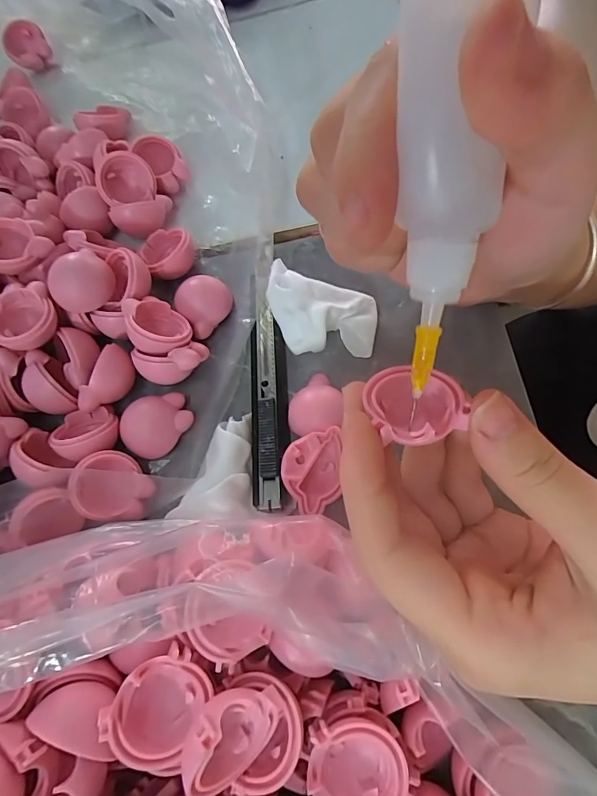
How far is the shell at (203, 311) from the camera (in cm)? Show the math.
Opposite edges: (185, 279), (218, 326)
Actual size across the view ≈ 2.9 cm
Size in pixels = sqrt((218 - 185)^2 + (326 - 279)^2) = 57 px
Focal length ≈ 440 px
Depth = focal length * actual size / size in pixels = 440 * 2.9 / 57 = 22.4 cm
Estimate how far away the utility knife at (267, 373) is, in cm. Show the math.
Opposite edges: (268, 233), (268, 512)
Actual size across the view ≈ 13.3 cm
Size in pixels = 512 - 233 = 279 px
Depth = focal length * actual size / size in pixels = 440 * 13.3 / 279 = 21.0 cm
